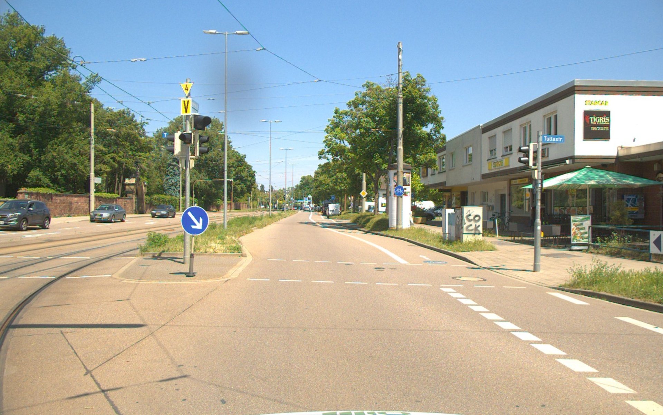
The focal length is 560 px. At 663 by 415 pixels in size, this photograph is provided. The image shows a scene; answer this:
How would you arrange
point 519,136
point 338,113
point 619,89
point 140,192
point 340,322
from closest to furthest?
1. point 340,322
2. point 619,89
3. point 519,136
4. point 338,113
5. point 140,192

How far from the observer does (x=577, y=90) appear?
2536 cm

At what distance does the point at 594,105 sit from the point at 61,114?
58043 millimetres

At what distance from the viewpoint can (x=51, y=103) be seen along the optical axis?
184 feet

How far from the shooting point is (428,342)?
6.79 meters

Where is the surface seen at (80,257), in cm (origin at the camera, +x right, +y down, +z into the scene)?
(-781, 154, 1700)

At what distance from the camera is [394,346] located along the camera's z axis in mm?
6494

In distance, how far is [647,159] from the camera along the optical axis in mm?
25065

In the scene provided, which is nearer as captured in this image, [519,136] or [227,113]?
[227,113]

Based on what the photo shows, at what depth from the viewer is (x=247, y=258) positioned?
16350mm

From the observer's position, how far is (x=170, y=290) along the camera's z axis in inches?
409

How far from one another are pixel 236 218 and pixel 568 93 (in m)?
23.2

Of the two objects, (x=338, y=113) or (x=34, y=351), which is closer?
(x=34, y=351)

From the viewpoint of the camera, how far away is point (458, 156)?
45.2m

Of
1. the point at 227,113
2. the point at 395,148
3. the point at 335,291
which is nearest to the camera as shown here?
the point at 335,291

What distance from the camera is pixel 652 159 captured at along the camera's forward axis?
81.6 feet

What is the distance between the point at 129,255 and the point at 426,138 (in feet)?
91.6

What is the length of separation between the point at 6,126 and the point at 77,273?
52043 mm

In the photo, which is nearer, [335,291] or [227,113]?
[335,291]

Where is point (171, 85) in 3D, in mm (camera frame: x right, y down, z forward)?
(-4171, -2855, 14097)

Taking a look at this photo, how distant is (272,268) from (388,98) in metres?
25.9

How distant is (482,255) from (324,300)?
970 cm

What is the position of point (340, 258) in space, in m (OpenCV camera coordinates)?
(0.12, 1.65, 17.84)
